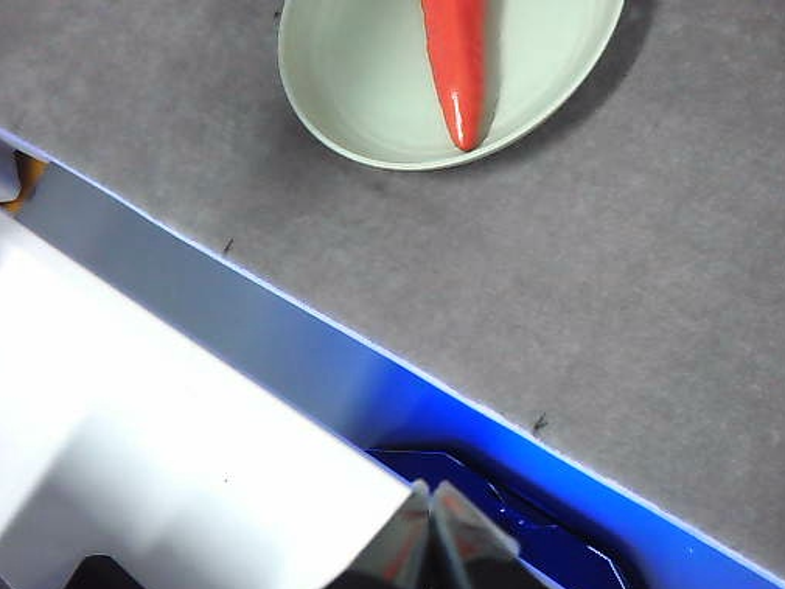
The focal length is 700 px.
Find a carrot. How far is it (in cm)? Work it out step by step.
Pixel: (460, 109)
Endpoints: (434, 75), (484, 75)
Apparent span = 484 - 434 = 50 px
Actual span ≈ 2.6 cm
Distance = focal length · actual span / apparent span = 700 · 2.6 / 50 = 36.4 cm
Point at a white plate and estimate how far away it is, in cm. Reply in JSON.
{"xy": [353, 58], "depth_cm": 41.8}
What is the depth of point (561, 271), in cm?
35.0
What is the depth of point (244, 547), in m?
0.377
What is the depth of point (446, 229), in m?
0.376
